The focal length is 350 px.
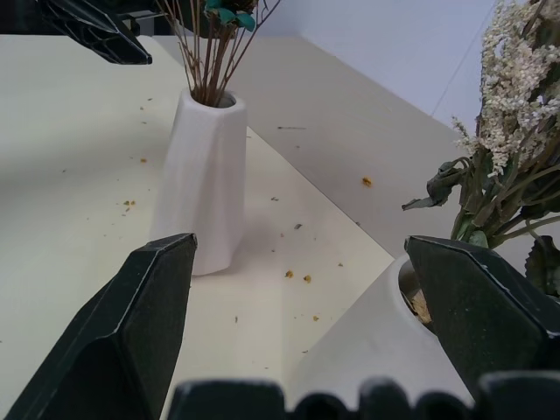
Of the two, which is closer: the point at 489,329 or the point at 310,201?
the point at 489,329

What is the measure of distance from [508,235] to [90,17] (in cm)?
25.3

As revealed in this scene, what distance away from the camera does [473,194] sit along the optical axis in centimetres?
14.9

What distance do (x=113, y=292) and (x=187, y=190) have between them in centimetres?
18.2

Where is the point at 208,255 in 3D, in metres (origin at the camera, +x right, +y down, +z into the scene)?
(-0.054, 0.038, 0.276)

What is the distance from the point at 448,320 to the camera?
8.1 cm

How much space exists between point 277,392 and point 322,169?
1.391 ft

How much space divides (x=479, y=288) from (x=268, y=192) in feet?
1.105

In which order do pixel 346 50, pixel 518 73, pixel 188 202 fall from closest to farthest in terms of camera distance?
pixel 518 73 < pixel 188 202 < pixel 346 50

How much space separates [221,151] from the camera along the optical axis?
22.5cm

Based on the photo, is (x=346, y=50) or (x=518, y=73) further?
(x=346, y=50)

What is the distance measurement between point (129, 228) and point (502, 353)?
0.305 m

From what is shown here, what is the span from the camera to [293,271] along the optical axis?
323 millimetres

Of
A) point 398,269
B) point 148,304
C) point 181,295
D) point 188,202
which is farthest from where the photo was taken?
point 188,202

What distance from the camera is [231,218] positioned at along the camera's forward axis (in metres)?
0.266

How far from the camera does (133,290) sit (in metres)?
0.064

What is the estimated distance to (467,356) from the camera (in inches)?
2.89

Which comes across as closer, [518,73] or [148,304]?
[148,304]

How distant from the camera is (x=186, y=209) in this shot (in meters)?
0.249

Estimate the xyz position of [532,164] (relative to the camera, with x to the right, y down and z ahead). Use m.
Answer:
(0.096, -0.016, 0.129)

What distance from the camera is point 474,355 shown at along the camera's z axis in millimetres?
71

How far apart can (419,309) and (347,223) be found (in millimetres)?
242

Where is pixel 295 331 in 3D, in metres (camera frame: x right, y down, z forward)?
(0.015, 0.099, 0.277)
